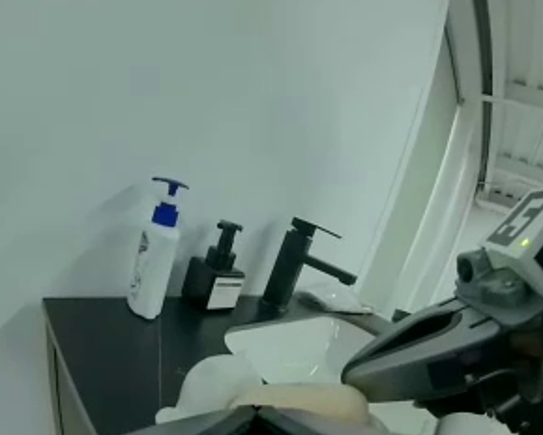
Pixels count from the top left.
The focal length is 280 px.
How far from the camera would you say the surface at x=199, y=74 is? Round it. About 37 cm.
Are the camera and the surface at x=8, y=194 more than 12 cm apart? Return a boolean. True
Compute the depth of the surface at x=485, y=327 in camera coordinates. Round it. About 13 cm.
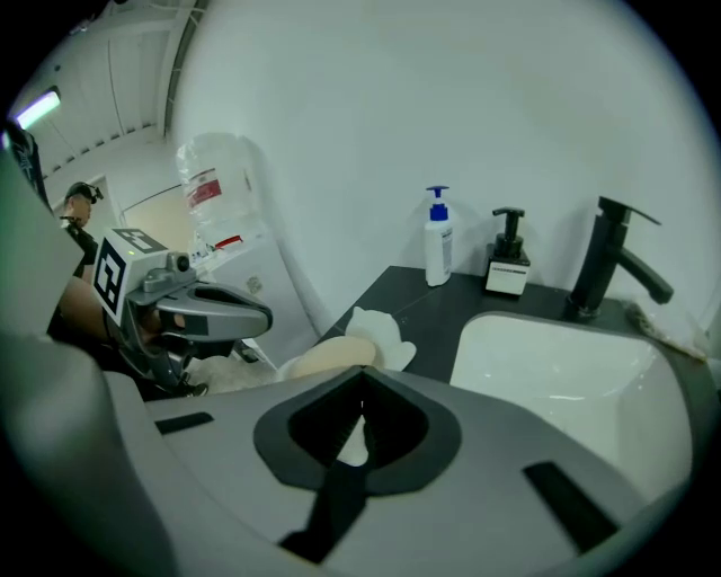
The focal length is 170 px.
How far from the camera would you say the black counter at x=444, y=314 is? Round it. About 24 cm.
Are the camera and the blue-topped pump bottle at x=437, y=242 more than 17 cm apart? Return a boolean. True
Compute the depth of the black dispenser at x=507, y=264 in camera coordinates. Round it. About 21 cm.
